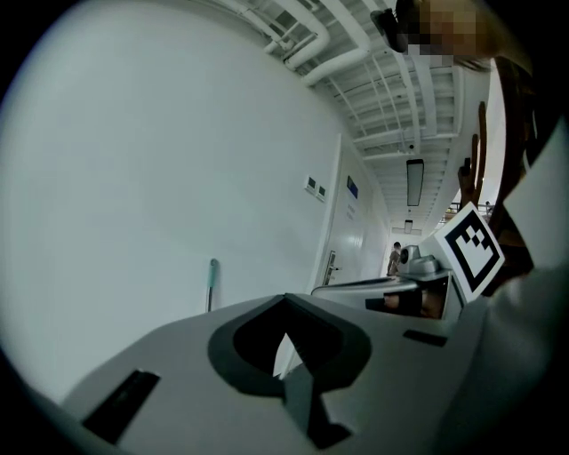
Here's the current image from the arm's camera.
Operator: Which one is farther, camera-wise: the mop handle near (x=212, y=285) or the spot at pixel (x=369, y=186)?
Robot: spot at pixel (x=369, y=186)
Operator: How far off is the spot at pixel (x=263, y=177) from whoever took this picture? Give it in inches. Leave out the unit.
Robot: 21.7
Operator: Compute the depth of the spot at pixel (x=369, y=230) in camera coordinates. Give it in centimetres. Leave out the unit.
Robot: 172.3
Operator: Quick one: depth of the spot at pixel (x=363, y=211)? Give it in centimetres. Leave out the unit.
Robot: 145.1
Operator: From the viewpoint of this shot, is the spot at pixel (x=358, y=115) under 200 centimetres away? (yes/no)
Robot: yes
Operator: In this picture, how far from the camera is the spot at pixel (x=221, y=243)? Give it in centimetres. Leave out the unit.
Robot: 45.6
